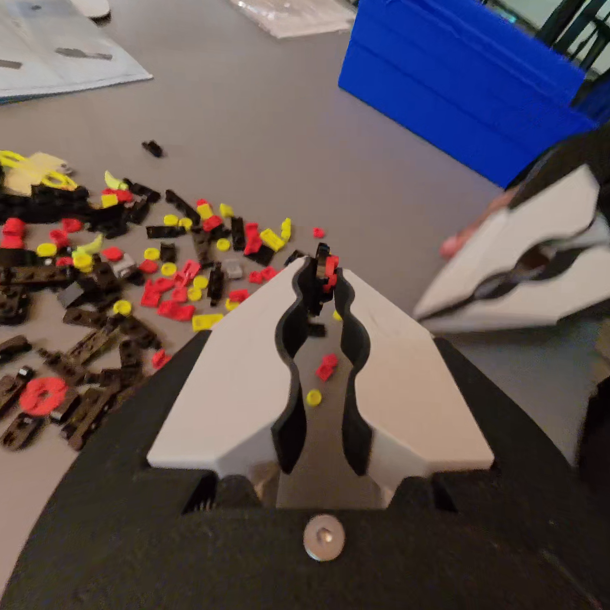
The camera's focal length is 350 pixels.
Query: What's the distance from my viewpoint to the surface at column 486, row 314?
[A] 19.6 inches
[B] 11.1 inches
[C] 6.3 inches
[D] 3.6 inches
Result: C
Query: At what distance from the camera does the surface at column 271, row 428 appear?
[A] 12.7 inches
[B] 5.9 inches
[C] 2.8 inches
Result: C
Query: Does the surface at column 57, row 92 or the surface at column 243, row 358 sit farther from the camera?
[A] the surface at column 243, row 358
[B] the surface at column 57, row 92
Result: B
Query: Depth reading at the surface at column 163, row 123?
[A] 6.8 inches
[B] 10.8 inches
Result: B
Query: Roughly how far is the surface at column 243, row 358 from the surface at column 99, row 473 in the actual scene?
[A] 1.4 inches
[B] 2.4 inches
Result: A
